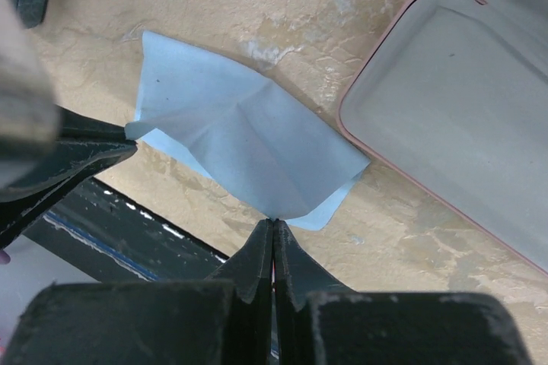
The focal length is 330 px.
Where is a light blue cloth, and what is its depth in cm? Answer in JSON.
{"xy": [226, 100], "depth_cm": 16.7}
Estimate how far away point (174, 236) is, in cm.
24.4
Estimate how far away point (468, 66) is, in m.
0.134
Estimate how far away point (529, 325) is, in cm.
18.8
